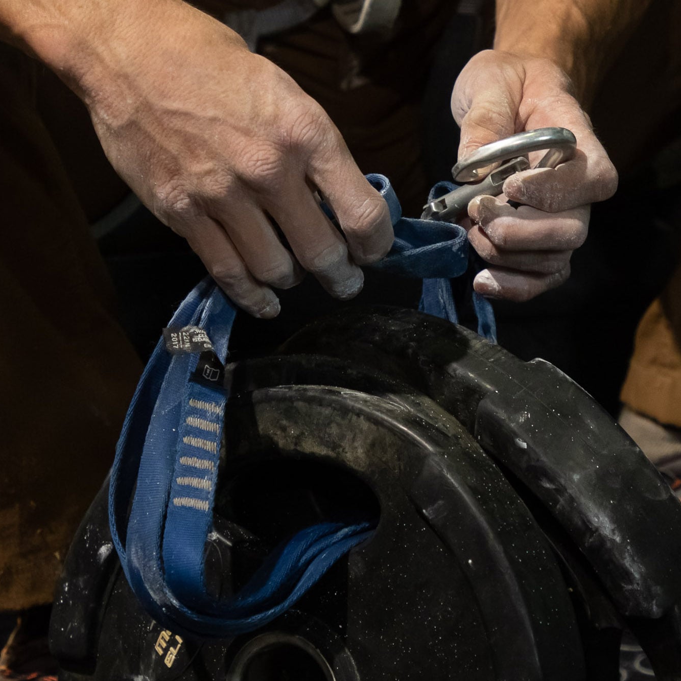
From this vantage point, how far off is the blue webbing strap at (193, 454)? roughly 65 cm
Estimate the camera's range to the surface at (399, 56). roughly 95 cm
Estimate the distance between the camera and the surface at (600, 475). roughly 63 cm
